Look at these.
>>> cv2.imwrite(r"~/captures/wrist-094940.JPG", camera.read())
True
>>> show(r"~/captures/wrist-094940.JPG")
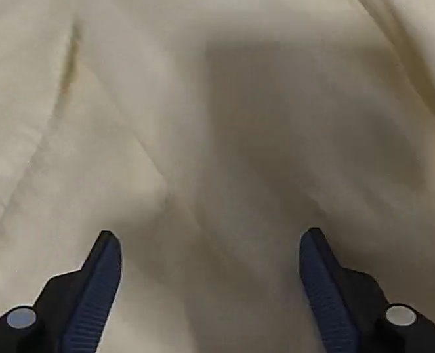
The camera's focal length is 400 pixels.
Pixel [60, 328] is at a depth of 3.1 inches.
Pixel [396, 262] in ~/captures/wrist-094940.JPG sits 5.0 inches from the camera.
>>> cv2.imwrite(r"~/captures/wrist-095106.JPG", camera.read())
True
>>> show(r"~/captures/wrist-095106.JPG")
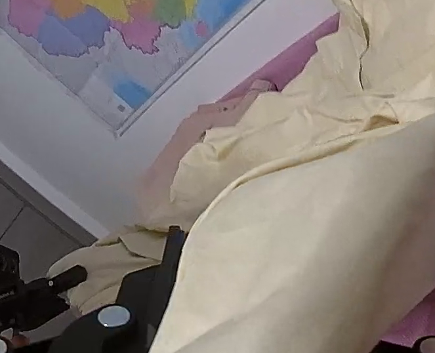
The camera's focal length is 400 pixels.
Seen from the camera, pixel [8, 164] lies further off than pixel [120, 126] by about 20.3 inches.
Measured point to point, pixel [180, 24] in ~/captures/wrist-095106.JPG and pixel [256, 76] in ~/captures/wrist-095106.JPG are 7.1 inches apart.
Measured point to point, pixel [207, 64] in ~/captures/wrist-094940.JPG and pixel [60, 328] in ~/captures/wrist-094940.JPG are 5.2 inches apart.
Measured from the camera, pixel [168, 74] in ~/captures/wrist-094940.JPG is 7.3 inches away.
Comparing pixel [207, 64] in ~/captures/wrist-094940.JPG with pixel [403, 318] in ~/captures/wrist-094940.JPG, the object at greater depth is pixel [207, 64] in ~/captures/wrist-094940.JPG.
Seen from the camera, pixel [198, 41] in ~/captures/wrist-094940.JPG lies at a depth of 7.0 inches.
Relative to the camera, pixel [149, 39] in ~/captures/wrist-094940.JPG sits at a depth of 7.6 inches.
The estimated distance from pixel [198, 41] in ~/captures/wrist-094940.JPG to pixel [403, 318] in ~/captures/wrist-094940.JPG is 5.7 inches.
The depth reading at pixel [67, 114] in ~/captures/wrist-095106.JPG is 45.8 inches.
